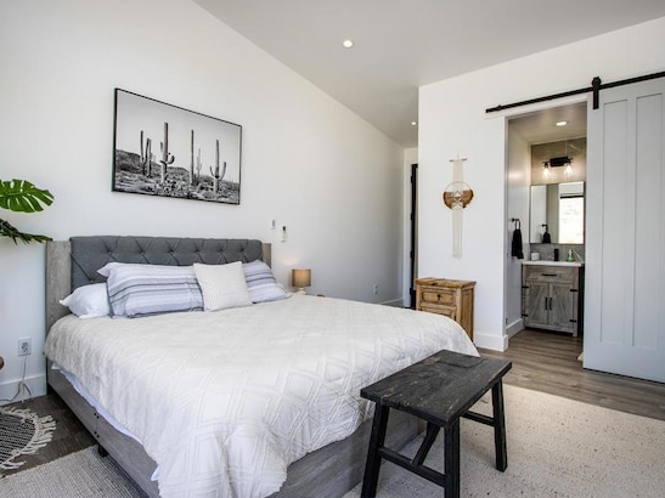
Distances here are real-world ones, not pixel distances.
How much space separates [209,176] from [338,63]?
6.44 ft

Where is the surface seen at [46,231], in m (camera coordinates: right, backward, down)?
(-2.00, -2.43, -0.12)

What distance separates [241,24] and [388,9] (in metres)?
1.45

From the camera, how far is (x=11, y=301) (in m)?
2.31

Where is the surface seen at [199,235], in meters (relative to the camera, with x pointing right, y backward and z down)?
(-1.25, -3.34, -0.13)

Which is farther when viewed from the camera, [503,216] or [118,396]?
[503,216]

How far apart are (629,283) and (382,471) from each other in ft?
9.19

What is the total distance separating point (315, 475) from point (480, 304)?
10.3ft

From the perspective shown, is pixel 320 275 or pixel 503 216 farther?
pixel 320 275

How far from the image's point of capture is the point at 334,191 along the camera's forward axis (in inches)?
194

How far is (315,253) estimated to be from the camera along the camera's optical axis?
4616 millimetres

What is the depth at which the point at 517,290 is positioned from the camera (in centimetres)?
486

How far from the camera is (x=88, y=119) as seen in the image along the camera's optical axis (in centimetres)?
260

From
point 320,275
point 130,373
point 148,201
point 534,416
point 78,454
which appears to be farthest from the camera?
point 320,275

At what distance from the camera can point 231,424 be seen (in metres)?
1.09

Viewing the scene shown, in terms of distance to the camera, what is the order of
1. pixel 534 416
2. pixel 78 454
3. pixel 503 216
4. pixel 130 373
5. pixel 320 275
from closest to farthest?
pixel 130 373 → pixel 78 454 → pixel 534 416 → pixel 503 216 → pixel 320 275

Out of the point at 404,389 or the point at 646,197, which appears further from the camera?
the point at 646,197

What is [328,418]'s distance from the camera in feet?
4.56

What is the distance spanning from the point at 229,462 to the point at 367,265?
4.60 metres

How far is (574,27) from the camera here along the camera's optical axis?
325 cm

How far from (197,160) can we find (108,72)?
0.93m

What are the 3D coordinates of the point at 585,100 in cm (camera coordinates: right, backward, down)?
(230, -343, -136)

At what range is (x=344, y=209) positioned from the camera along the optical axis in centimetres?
511
